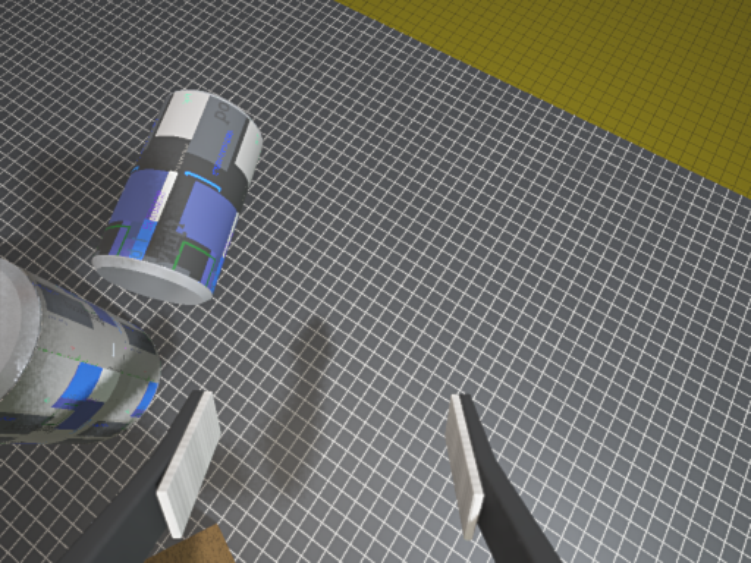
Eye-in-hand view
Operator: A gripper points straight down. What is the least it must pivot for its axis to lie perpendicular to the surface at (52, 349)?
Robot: Roughly 90°
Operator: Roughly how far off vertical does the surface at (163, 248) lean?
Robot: Roughly 62°
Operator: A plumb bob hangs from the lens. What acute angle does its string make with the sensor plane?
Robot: Roughly 69°
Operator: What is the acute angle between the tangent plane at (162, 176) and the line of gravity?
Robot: Roughly 88°
